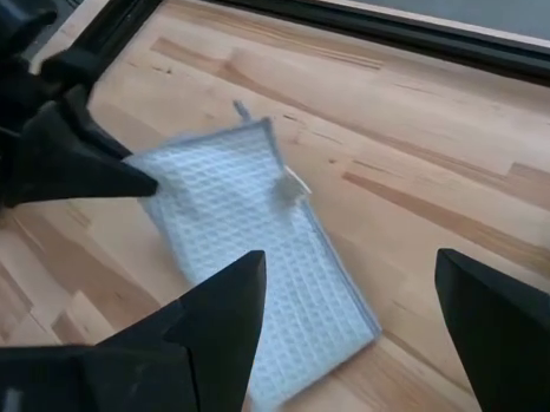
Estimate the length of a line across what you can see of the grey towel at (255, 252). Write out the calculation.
True size ≈ 18.9 cm
Edge pixels: (193, 137), (322, 376)
Apparent size = sqrt((322 - 193)^2 + (376 - 137)^2) = 272 px
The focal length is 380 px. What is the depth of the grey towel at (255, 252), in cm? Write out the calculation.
Distance from the camera = focal length * true size / apparent size = 380 * 18.9 / 272 = 26.4 cm
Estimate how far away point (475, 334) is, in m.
0.08
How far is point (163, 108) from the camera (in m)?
0.43
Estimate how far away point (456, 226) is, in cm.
28.1
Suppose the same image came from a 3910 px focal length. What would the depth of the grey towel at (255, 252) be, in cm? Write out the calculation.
Distance from the camera = focal length * true size / apparent size = 3910 * 18.9 / 272 = 271.7 cm
